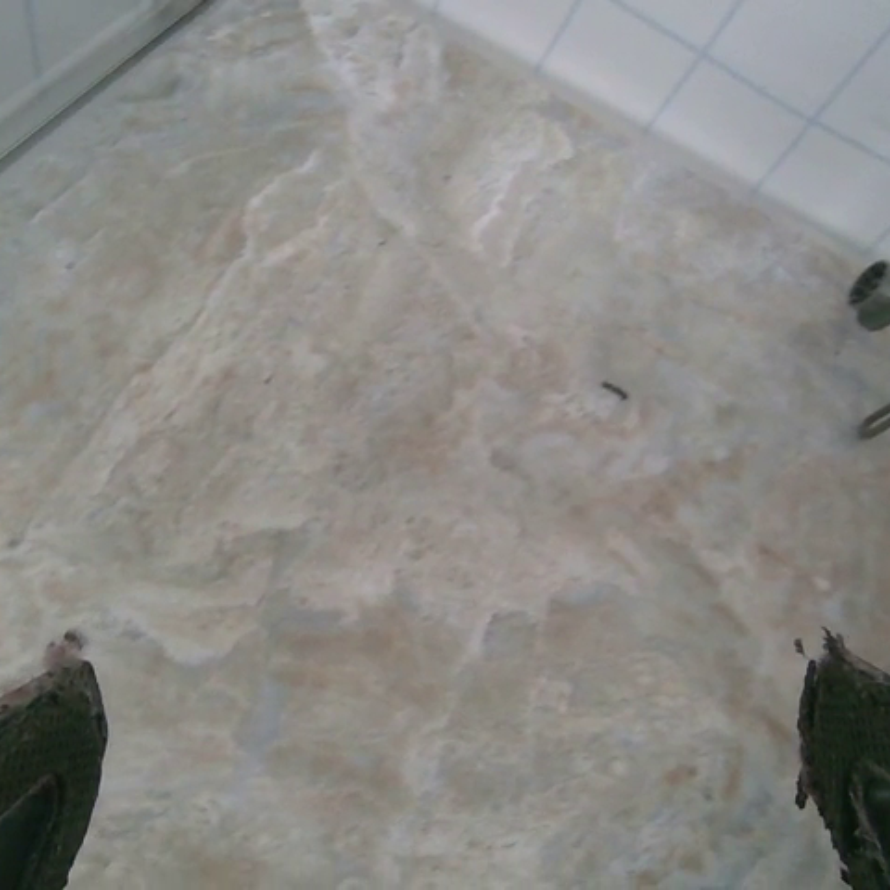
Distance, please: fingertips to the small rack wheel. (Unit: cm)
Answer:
34.0 centimeters
